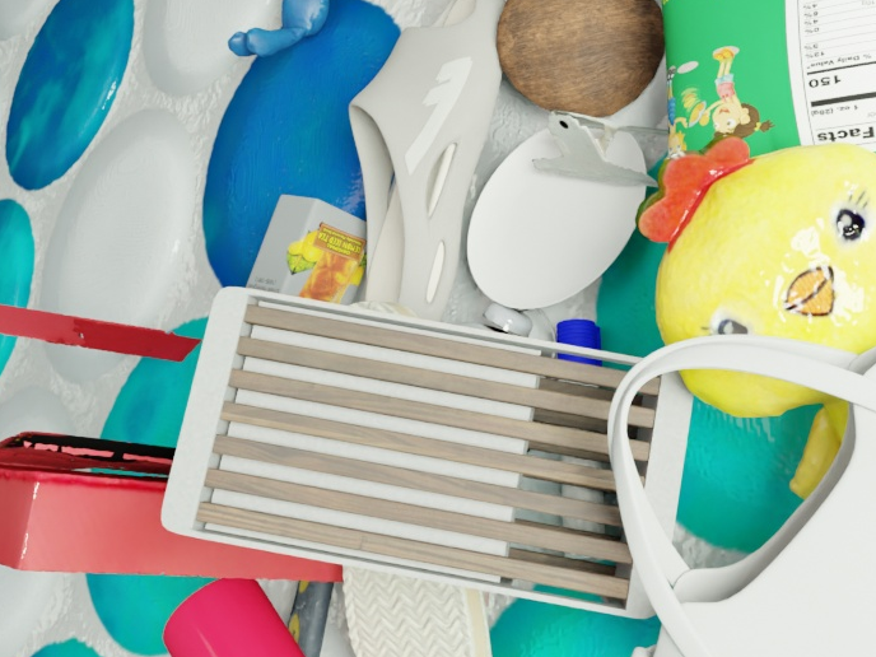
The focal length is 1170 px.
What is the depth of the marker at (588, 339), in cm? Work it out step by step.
Edge pixels: (577, 318), (586, 530)
Real size across the line of sight ≈ 12.2 cm
Apparent size = √((586 − 577)² + (530 − 318)²) = 212 px
Distance = focal length × real size / apparent size = 1170 × 12.2 / 212 = 67.3 cm
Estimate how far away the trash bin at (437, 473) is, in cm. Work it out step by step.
Edge pixels: (163, 523), (652, 613)
Real size across the line of sight ≈ 25.1 cm
Apparent size = √((652 − 163)² + (613 − 523)²) = 497 px
Distance = focal length × real size / apparent size = 1170 × 25.1 / 497 = 59.1 cm
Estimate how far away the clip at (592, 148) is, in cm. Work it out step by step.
Edge pixels: (535, 162), (656, 184)
Real size across the line of sight ≈ 7.5 cm
Apparent size = √((656 − 535)² + (184 − 162)²) = 123 px
Distance = focal length × real size / apparent size = 1170 × 7.5 / 123 = 71.3 cm
